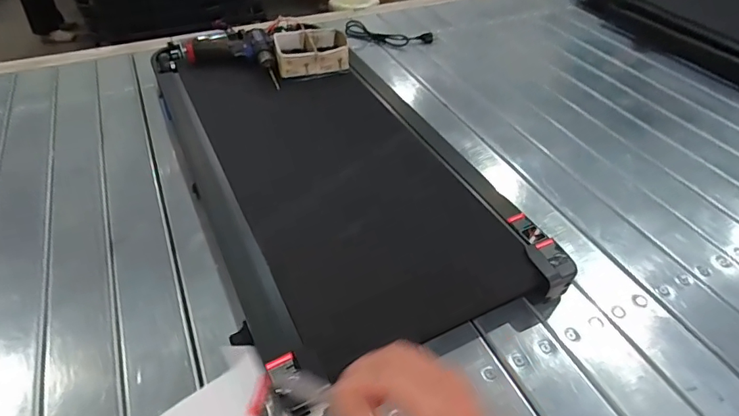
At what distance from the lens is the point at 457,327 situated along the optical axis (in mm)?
722

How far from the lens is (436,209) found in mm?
793

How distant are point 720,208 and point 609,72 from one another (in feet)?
2.35

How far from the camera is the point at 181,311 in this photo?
0.74 metres

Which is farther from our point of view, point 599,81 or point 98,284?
point 599,81

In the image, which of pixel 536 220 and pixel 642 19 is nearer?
pixel 536 220

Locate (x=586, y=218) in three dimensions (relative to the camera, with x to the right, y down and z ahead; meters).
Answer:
(0.478, 0.024, 1.009)

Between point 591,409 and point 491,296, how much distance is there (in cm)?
20.3

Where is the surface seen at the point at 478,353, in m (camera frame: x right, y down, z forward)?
(0.165, 0.219, 0.689)

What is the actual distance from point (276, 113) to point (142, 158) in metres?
0.34

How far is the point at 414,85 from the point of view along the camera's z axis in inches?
51.17

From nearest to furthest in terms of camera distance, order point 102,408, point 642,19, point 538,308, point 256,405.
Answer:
point 256,405 < point 102,408 < point 538,308 < point 642,19

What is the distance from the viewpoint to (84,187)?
37.99 inches

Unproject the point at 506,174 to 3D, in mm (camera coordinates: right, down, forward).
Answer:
(306, -76, 1021)

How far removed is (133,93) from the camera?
124.4 cm

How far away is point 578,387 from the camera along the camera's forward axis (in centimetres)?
66.0

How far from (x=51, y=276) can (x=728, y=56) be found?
188.2cm

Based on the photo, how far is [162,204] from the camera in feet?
3.02

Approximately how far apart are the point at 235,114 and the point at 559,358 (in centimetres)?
74.9

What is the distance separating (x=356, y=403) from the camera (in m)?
0.25

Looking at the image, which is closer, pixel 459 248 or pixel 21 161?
pixel 459 248

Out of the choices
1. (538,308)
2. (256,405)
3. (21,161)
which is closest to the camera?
(256,405)

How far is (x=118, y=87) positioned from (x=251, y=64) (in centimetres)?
41.3
